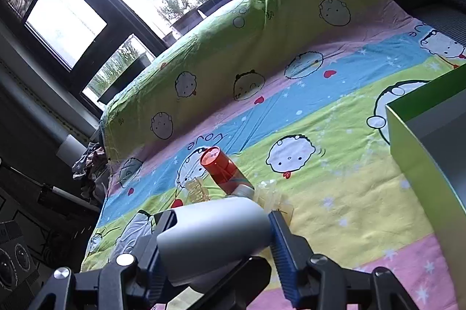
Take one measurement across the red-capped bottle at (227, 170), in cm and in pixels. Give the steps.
Actual size ≈ 3.6 cm
Edge pixels: (215, 181), (235, 164)
Apparent size = sqrt((235 - 215)^2 + (181 - 164)^2) = 26 px
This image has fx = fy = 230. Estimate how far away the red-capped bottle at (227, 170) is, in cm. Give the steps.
Distance from the camera = focal length * actual size / apparent size = 230 * 3.6 / 26 = 31.8 cm
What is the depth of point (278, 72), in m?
0.502
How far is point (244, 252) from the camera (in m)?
0.095
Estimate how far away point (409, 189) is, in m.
0.170
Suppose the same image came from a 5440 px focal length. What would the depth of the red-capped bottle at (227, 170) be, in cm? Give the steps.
Distance from the camera = focal length * actual size / apparent size = 5440 * 3.6 / 26 = 753.2 cm
